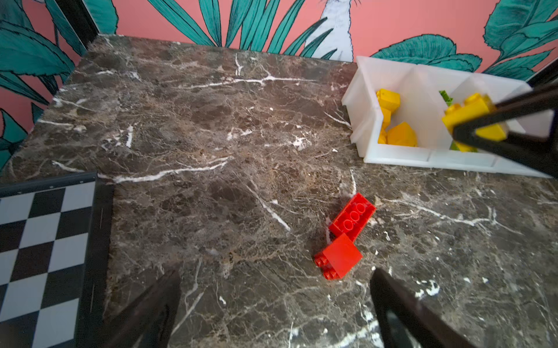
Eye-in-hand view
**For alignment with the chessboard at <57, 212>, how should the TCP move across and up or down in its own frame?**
22.1 cm to the left / 3.9 cm down

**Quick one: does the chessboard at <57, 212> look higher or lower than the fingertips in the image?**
higher

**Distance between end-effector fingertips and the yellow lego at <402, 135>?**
33.2 cm

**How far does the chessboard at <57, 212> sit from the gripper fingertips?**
24.4 cm

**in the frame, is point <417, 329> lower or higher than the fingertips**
lower

